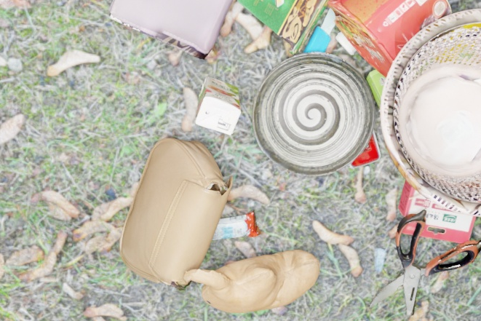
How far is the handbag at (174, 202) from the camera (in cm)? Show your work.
Opposite edges: (201, 143), (150, 280)
Real size ≈ 20.8 cm
Size in pixels = √((201 - 150)² + (280 - 143)²) = 146 px
Focal length ≈ 670 px
Distance from the camera = focal length × real size / size in pixels = 670 × 20.8 / 146 = 95.5 cm
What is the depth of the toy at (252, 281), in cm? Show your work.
Opposite edges: (201, 295), (320, 271)
Real size ≈ 17.5 cm
Size in pixels = √((320 - 201)² + (295 - 271)²) = 121 px
Distance from the camera = focal length × real size / size in pixels = 670 × 17.5 / 121 = 96.9 cm
